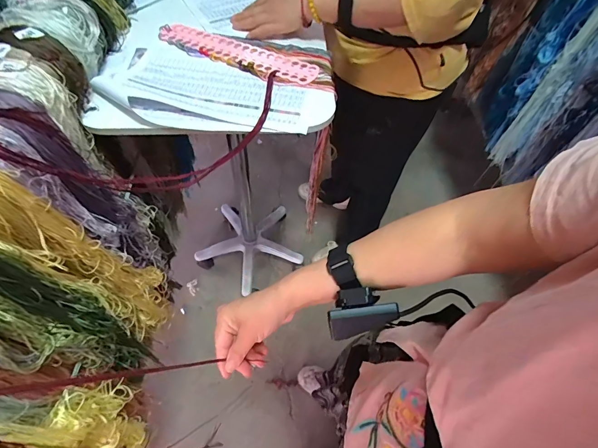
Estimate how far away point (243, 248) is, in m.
1.333
